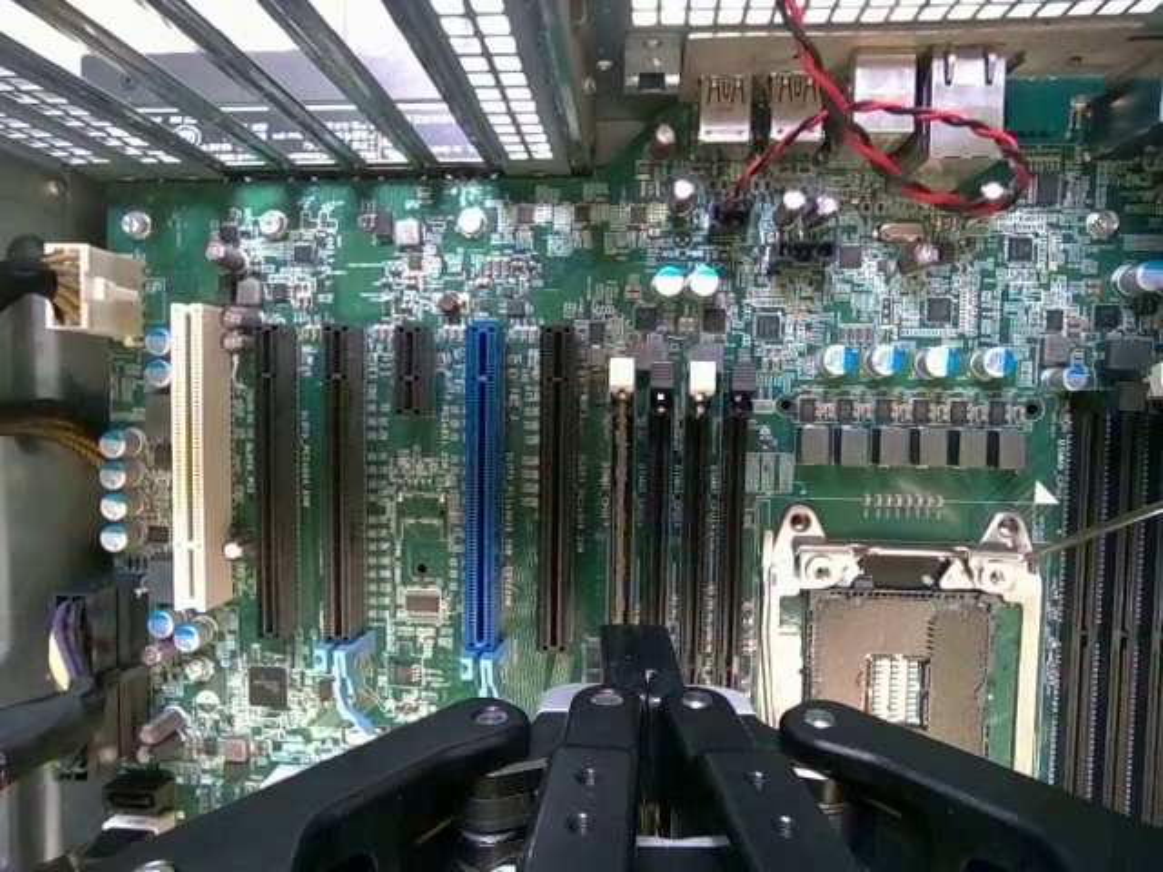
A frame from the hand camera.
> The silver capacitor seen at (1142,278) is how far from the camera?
~18.5 cm.
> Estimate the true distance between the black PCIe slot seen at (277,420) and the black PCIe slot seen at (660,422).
~11.1 cm.
